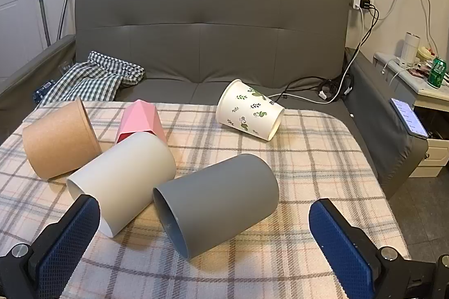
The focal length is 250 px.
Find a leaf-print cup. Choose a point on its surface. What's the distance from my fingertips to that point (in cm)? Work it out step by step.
Where the fingertips would meet: pixel (207, 194), depth: about 12.9 cm
Leaf-print cup: pixel (243, 109), depth: about 33.9 cm
Ahead = object depth - fingertip depth = 33.9 - 12.9 = 21.0 cm
Right of the fingertips: about 5.0 cm
Down from the fingertips: about -5.7 cm
Total distance = sqrt(ahead^2 + right^2 + down^2) = sqrt(21.0^2 + 5.0^2 + (-5.7)^2) = 22.3 cm
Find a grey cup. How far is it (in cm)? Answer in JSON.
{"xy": [206, 207], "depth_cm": 18.7}
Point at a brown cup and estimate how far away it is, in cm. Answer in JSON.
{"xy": [61, 142], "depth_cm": 25.5}
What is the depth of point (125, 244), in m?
0.219
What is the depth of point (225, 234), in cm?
19.3
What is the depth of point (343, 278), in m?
0.068
